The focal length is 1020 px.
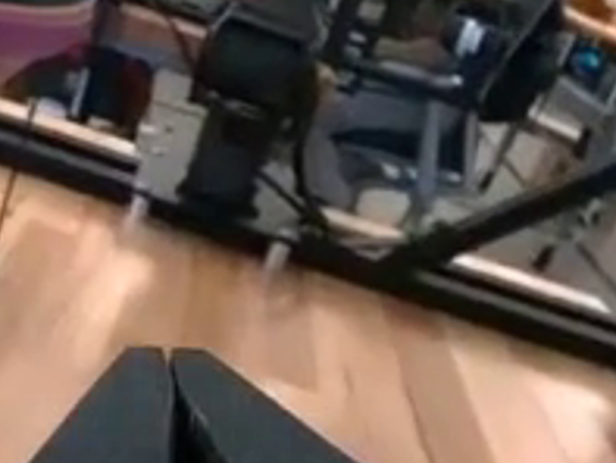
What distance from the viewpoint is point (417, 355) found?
726mm

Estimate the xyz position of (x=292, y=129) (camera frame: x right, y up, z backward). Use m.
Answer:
(-0.015, 0.077, -0.779)

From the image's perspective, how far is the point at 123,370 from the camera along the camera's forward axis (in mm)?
96

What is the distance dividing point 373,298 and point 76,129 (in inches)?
11.69

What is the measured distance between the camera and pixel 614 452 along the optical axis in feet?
2.285

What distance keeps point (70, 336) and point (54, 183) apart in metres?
0.255

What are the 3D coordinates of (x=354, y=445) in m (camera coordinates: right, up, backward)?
(0.022, -0.115, -0.565)

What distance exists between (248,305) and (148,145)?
195 millimetres

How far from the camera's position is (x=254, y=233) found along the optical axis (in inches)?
30.87

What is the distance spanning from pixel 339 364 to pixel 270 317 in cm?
5.9

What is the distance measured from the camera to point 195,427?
8.5 centimetres

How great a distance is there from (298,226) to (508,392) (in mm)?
195

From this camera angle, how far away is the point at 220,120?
0.773m

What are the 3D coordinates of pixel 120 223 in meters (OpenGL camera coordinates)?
(-0.141, 0.006, -0.747)

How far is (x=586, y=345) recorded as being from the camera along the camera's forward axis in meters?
0.849

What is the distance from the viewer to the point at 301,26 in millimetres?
756

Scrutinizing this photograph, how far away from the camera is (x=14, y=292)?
57.2 cm
